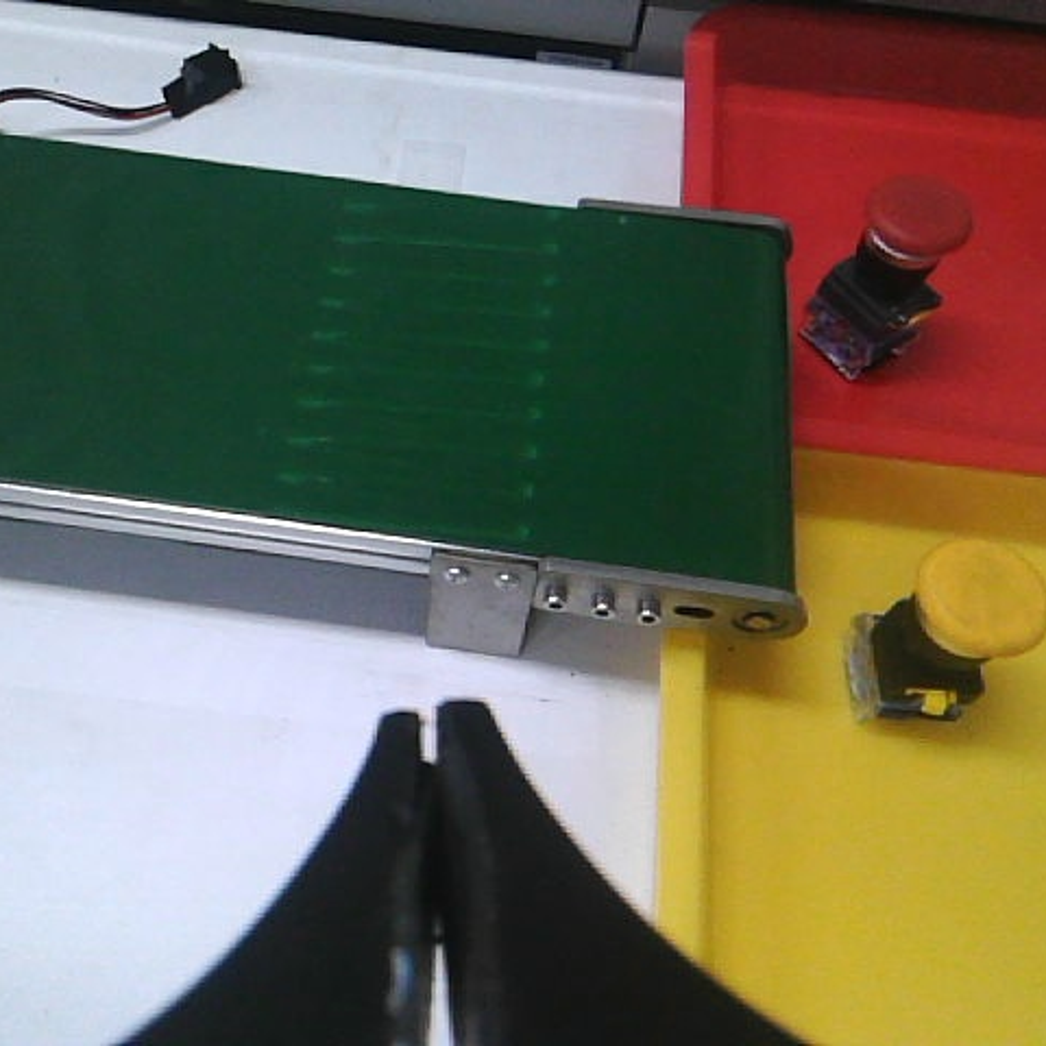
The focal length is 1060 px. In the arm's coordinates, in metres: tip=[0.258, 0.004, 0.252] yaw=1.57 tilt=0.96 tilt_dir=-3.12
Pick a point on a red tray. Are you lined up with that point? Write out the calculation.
Red tray: pixel (955, 371)
Spot straight below the gripper: below the image
Error right in the image: about 0.209 m
Error up in the image: about 0.251 m
Image right, in the arm's axes = (cos(yaw), sin(yaw)) = (cos(1.57), sin(1.57)) = (0.001, 1.000)
Image up, in the arm's axes = (-sin(yaw), cos(yaw)) = (-1.000, 0.001)
Move = error right * image right + error up * image up = 0.209 * (0.001, 1.000) + 0.251 * (-1.000, 0.001) = (-0.251, 0.209) m
New position = tip + move = (0.258, 0.004) + (-0.251, 0.209) = (0.007, 0.213) m
Length of the move = sqrt((-0.251)^2 + 0.209^2) = 0.327 m
Lined up (within 0.02 m)? 0.327 >= 0.02, so no
